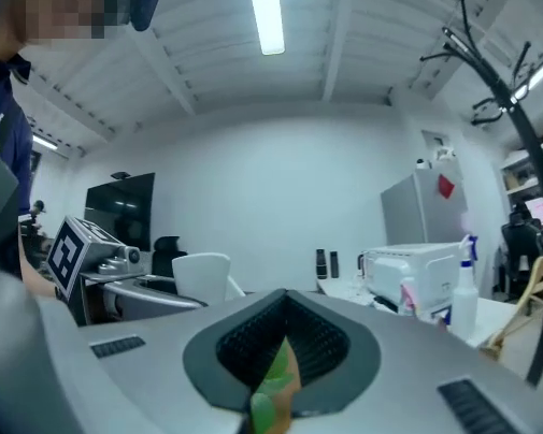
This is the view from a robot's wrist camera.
Question: Pixel column 162, row 107 vs pixel column 381, row 221, which is nearer the lens? Tell me briefly.
Answer: Pixel column 381, row 221 is closest.

Question: How far apart, point to point, are pixel column 340, row 72 and pixel column 381, row 221? Roughly is fine. Tell me briefly.
Answer: My estimate is 1.7 meters.

Question: Using depth, how far is pixel column 286, row 127 from pixel column 162, row 107? Roughly is fine. Tell me briefly.
Answer: My estimate is 1.7 meters.

Question: farther from camera: pixel column 141, row 247 or pixel column 286, row 127? Tell me briefly.
Answer: Pixel column 286, row 127 lies farther out.

Question: Depth of pixel column 291, row 174 from the viewer? Roughly is fine. Tell me briefly.
Answer: It's roughly 1.5 meters from the lens.

Question: How far into the scene is pixel column 194, row 116, counting from the camera? Roughly is fine. Tell me briefly.
Answer: Estimated at 1.8 meters.

Question: depth from camera for pixel column 340, row 72
Roughly is fine. Tell me briefly.
Answer: 1.3 meters, roughly.

